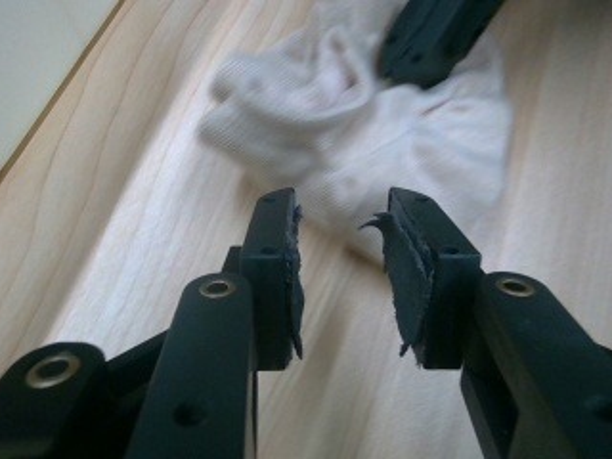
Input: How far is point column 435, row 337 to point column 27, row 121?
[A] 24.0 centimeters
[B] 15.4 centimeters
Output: [B] 15.4 centimeters
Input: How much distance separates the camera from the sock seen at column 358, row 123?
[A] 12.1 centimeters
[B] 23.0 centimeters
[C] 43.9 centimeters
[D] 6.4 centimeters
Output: [A] 12.1 centimeters
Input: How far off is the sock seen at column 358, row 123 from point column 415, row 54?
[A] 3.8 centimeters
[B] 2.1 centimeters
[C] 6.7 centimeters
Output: [A] 3.8 centimeters
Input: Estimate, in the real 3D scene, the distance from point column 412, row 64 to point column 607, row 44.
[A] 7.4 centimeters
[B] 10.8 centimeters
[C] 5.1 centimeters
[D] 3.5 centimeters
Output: [B] 10.8 centimeters
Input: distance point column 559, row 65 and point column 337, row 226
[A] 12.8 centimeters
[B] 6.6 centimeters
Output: [A] 12.8 centimeters
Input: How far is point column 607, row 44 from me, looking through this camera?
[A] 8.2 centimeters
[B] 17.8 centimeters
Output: [B] 17.8 centimeters
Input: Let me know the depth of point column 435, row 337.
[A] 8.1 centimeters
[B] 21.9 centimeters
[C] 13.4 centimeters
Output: [A] 8.1 centimeters
